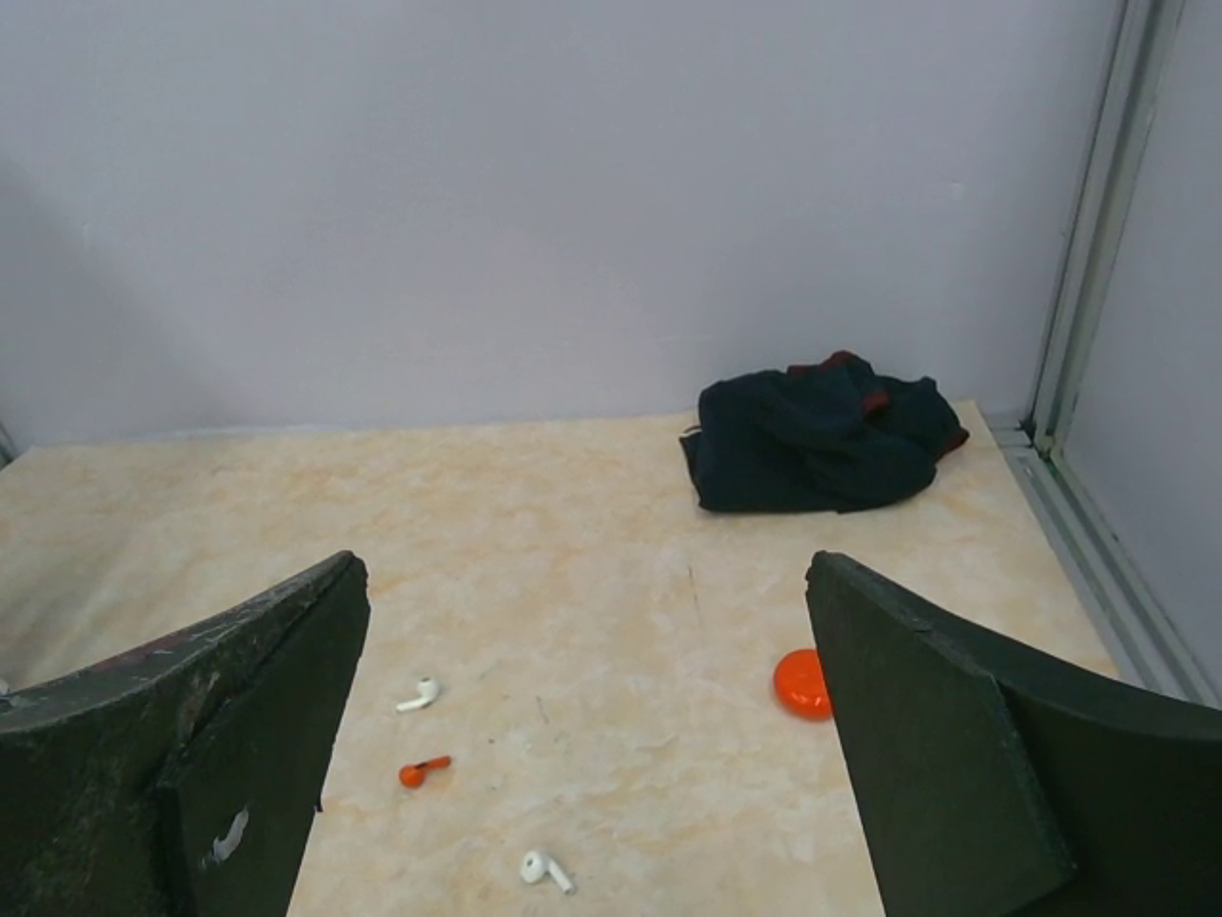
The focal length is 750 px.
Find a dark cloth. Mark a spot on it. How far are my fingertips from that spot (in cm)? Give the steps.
Where the fingertips would meet: at (592, 566), depth ≈ 14.9 cm
Dark cloth: at (842, 438), depth ≈ 59.2 cm
Forward = object depth − fingertip depth = 59.2 − 14.9 = 44.3 cm
Right of the fingertips ≈ 18.8 cm
Down from the fingertips ≈ -4.1 cm
Total distance = √(forward² + right² + down²) = √(44.3² + 18.8² + (-4.1)²) = 48.3 cm
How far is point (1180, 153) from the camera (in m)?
0.516
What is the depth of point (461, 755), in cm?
48.3
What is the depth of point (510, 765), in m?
0.473
